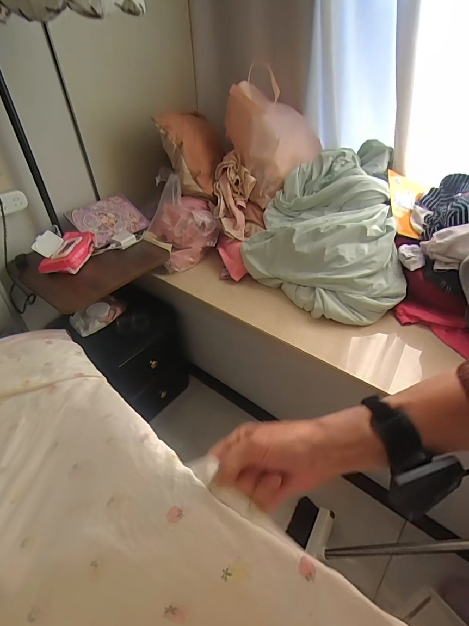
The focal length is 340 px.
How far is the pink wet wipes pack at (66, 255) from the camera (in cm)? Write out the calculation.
Opposite edges: (39, 272), (93, 234)
Actual span: about 18.9 cm
Span in the image = sqrt((93 - 39)^2 + (272 - 234)^2) = 66 px
Depth = focal length * actual span / span in the image = 340 * 18.9 / 66 = 97.4 cm
